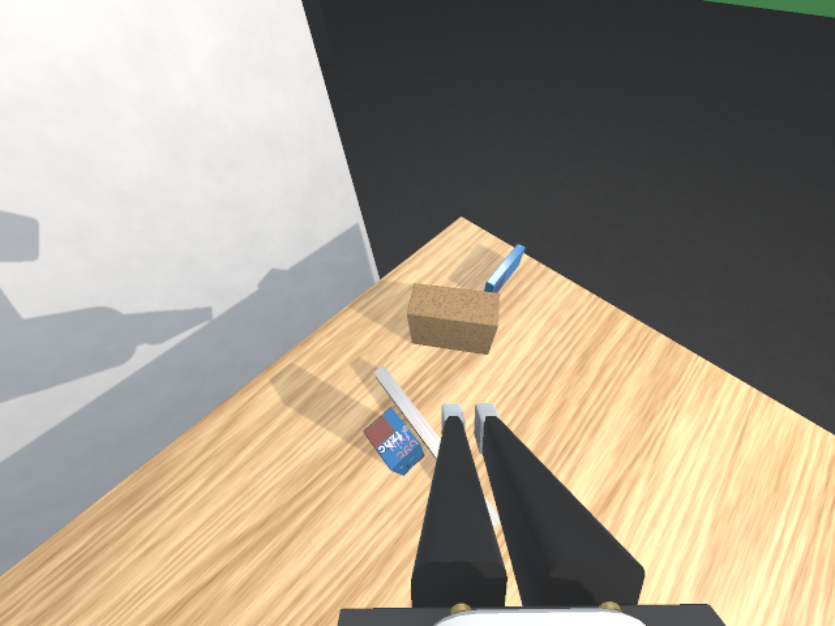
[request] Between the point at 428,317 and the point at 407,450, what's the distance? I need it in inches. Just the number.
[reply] 4.8
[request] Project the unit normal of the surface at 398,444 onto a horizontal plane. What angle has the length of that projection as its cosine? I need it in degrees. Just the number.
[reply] 90
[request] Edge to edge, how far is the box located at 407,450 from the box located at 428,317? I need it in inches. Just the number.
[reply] 3.6
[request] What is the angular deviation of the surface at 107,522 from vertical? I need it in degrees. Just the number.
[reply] 90
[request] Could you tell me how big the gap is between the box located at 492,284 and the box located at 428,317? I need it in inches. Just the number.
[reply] 1.3
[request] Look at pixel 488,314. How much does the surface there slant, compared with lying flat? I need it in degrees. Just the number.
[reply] 0
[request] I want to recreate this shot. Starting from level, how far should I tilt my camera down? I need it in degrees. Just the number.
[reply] 58
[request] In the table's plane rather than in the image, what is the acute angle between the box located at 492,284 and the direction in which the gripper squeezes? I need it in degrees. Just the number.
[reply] 51
